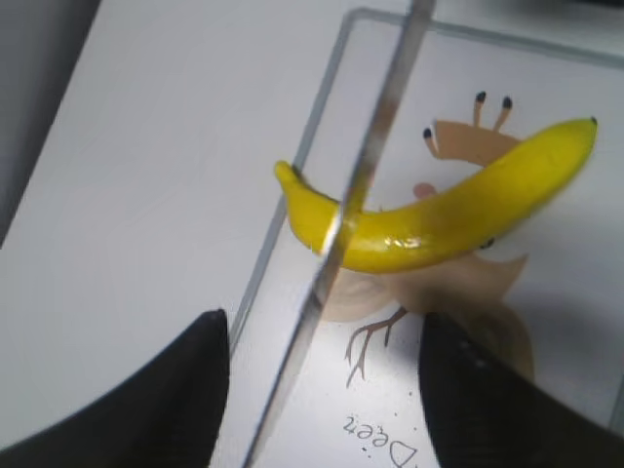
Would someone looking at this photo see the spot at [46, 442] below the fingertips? yes
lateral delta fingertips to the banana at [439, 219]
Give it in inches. right 2.5 in
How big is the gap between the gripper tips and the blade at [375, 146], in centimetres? 20.7 cm
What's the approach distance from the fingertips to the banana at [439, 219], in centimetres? 14.0 cm
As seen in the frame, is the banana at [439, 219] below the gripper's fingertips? no
